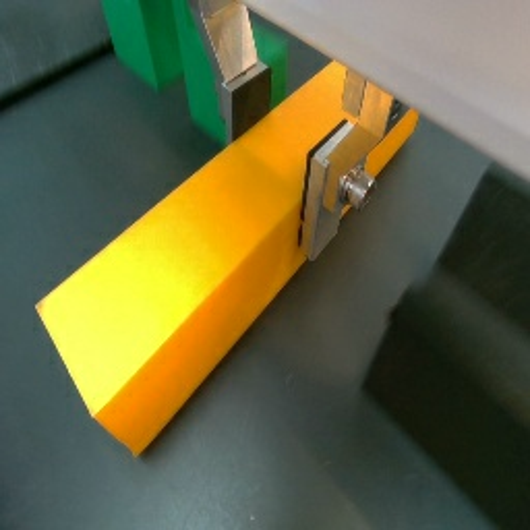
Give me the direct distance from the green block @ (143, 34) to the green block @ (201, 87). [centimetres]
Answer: 6.2 cm
